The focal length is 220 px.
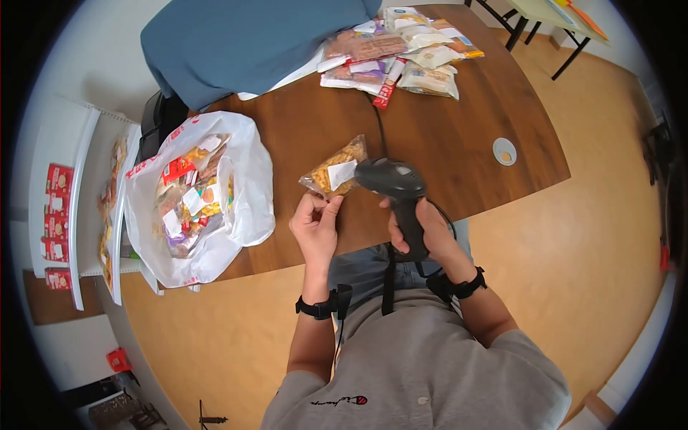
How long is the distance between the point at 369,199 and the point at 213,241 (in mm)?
341

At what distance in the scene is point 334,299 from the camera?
38.7 centimetres

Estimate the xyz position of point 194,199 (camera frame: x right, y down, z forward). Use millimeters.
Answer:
(-335, -29, 396)

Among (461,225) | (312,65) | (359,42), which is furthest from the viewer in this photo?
(461,225)

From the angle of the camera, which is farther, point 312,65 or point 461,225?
point 461,225

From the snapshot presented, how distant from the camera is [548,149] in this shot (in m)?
0.310

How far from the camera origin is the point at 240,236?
34.3 cm

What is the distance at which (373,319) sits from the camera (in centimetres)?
42.5

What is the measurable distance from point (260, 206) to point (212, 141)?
0.232m

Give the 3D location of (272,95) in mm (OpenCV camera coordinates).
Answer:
(-177, -276, 441)

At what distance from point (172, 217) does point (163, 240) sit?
5.70 inches

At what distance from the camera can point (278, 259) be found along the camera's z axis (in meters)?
0.415

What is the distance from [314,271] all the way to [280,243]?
11.1 cm

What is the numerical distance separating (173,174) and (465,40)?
777 millimetres

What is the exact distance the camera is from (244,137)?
0.386 m

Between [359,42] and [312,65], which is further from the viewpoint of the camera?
[312,65]

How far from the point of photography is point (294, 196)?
16.15 inches

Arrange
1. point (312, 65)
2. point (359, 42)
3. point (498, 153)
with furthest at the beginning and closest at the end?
1. point (312, 65)
2. point (498, 153)
3. point (359, 42)

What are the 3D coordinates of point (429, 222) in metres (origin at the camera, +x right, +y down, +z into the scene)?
(0.111, 0.013, 0.281)

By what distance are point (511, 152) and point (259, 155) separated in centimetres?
49.8

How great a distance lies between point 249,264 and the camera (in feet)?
1.390

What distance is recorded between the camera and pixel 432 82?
0.345 meters
